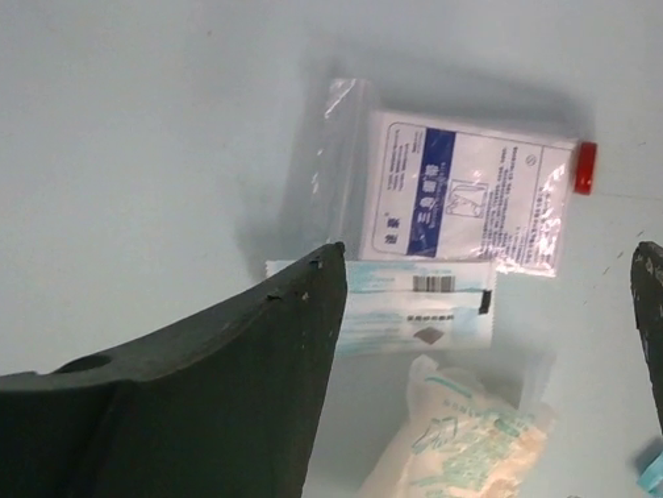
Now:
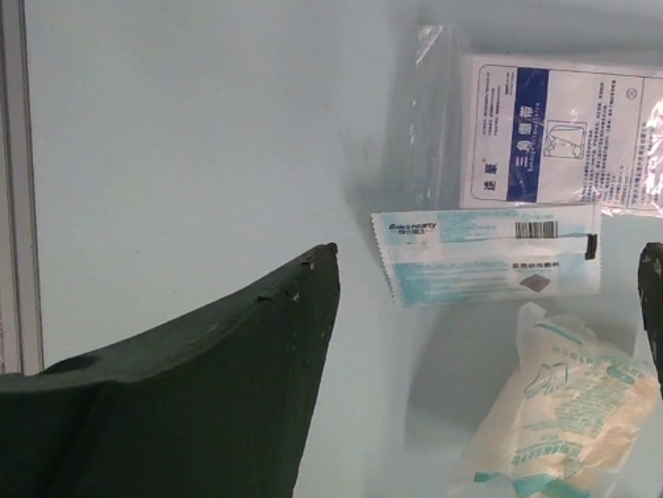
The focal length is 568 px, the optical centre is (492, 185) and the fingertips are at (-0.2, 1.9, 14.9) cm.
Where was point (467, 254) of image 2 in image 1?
[363, 306]
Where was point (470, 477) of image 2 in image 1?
out of view
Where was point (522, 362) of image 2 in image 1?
[412, 417]
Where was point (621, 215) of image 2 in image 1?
[515, 273]
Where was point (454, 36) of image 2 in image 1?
[366, 91]
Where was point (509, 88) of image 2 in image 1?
[417, 147]
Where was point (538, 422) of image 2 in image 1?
[424, 478]
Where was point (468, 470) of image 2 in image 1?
out of view
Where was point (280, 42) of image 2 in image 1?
[182, 78]
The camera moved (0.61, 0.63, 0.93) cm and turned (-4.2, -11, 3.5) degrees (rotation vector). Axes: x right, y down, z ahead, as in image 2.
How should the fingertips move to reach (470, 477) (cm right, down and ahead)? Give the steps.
In image 1: out of view, so can't triangulate
Estimated depth ≈ 27.9 cm
Right of the camera = (x - centre x) * depth / focal length = (470 - 492) * 27.9 / 568 = -1.1 cm
Down from the camera = (y - centre y) * depth / focal length = (477 - 185) * 27.9 / 568 = 14.3 cm
Offset = (right, down, depth) - fingertips = (-1.1, 14.3, 27.9) - (-0.2, 1.9, 14.9) = (-0.9, 12.4, 13.0) cm
Between the fingers? no
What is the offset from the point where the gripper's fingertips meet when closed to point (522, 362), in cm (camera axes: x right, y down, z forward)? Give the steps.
In image 1: (412, 417)
Lens distortion: small, but there's too little parallax to triangulate reliably
Estimated depth ≈ 25.9 cm
Right of the camera = (x - centre x) * depth / focal length = (522 - 492) * 25.9 / 568 = 1.4 cm
Down from the camera = (y - centre y) * depth / focal length = (362 - 185) * 25.9 / 568 = 8.1 cm
Offset = (right, down, depth) - fingertips = (1.4, 8.1, 25.9) - (-0.2, 1.9, 14.9) = (1.6, 6.2, 11.0) cm
Between the fingers? no
